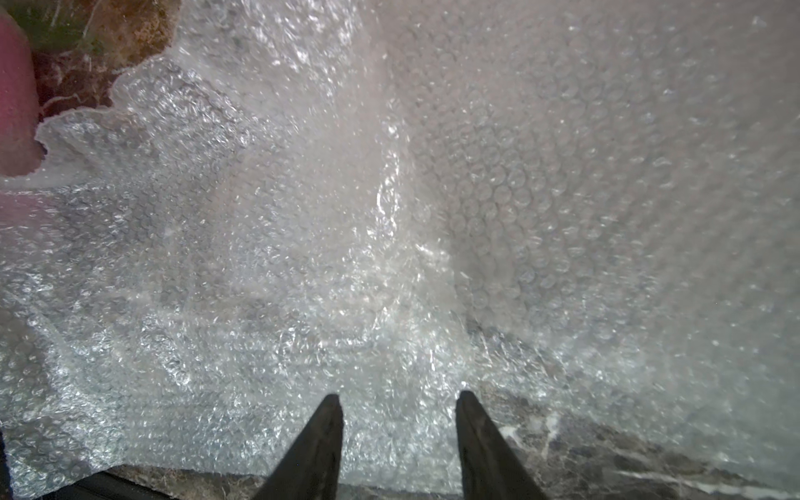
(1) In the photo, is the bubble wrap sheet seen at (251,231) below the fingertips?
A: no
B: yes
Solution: A
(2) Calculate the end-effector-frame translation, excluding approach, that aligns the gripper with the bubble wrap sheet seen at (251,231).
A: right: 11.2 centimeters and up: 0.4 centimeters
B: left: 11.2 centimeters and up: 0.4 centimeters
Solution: B
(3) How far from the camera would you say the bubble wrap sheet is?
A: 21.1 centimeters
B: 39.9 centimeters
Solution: A
